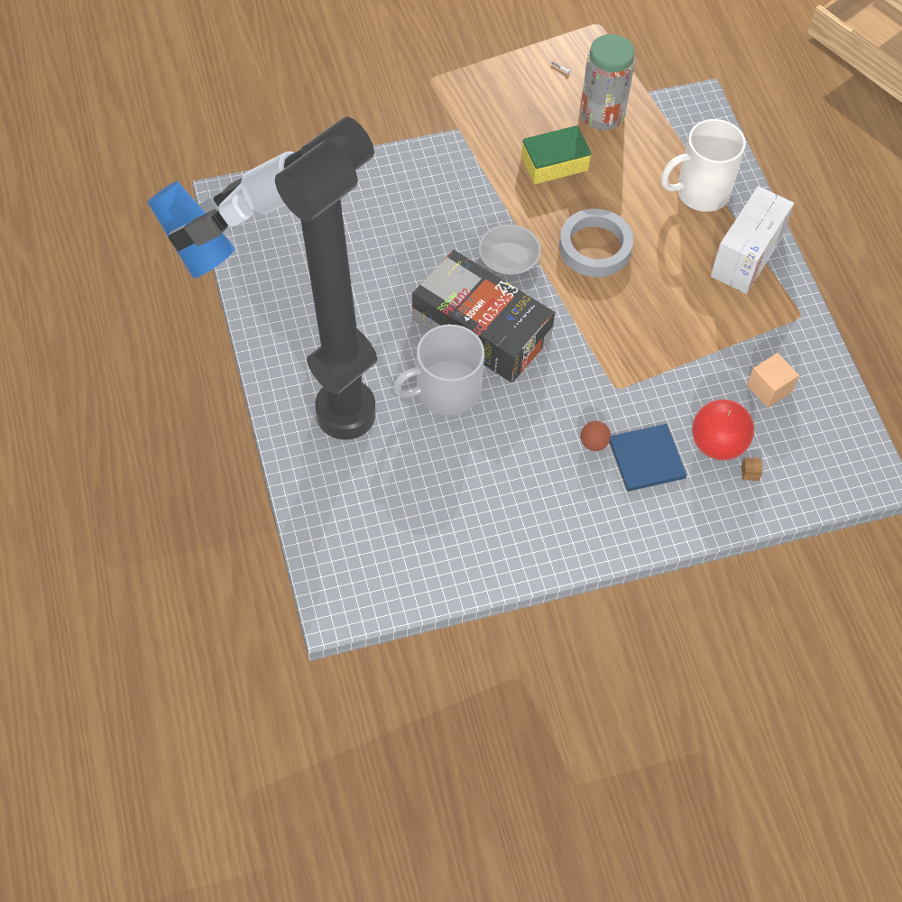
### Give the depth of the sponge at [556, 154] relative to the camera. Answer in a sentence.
The camera is separated from the sponge at [556, 154] by 7.2 ft.

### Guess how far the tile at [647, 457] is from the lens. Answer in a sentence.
Measured from the camera, the tile at [647, 457] is 6.5 ft away.

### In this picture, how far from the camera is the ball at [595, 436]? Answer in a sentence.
Measured from the camera, the ball at [595, 436] is 6.4 ft away.

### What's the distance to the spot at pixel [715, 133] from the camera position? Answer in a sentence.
Measured from the camera, the spot at pixel [715, 133] is 7.1 ft away.

